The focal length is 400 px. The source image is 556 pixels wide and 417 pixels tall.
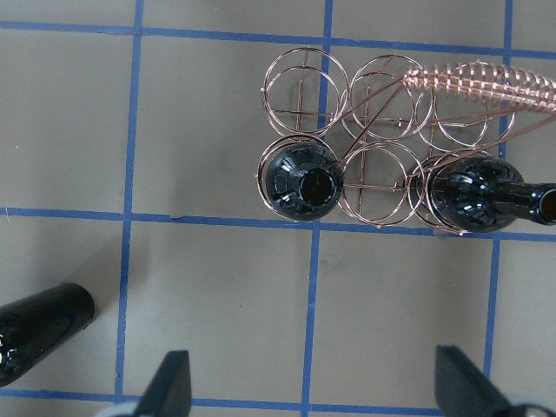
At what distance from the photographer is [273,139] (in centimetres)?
51.7

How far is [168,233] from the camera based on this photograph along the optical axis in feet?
1.70

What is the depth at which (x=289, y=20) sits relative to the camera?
0.51 m

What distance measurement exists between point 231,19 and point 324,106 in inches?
6.40

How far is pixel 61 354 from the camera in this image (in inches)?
20.49

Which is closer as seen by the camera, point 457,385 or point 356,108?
point 457,385

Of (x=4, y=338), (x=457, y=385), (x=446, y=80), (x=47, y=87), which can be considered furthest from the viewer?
(x=47, y=87)

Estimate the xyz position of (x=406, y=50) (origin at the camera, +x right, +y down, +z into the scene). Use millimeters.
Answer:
(159, -200, 518)

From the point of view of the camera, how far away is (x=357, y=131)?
0.52m

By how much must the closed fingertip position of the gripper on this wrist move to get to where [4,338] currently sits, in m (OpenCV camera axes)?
(-0.263, 0.060, 0.201)

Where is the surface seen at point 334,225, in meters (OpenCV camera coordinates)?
(0.066, 0.025, 0.521)

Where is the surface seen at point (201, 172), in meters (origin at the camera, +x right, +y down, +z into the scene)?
(-0.106, -0.043, 0.517)

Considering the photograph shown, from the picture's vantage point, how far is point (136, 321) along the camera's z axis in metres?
0.52

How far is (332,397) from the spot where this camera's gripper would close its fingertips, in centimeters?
41.7

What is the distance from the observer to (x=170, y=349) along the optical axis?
52.2 centimetres

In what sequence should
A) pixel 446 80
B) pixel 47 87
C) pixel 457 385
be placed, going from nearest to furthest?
1. pixel 457 385
2. pixel 446 80
3. pixel 47 87

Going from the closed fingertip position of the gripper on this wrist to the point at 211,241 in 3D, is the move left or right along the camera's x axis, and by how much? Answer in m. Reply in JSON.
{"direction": "left", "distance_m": 0.103}

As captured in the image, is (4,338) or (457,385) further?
(4,338)

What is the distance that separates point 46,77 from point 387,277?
509 millimetres

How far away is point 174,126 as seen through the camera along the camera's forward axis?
0.52m

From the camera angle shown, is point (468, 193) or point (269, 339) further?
point (269, 339)

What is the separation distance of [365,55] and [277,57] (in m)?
0.11

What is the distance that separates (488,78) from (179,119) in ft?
1.31

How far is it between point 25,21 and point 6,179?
204 mm

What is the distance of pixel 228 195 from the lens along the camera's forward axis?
51.8cm

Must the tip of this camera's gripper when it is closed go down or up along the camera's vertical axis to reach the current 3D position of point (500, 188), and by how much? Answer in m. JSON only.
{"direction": "up", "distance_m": 0.075}

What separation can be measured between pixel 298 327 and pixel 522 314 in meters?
0.30
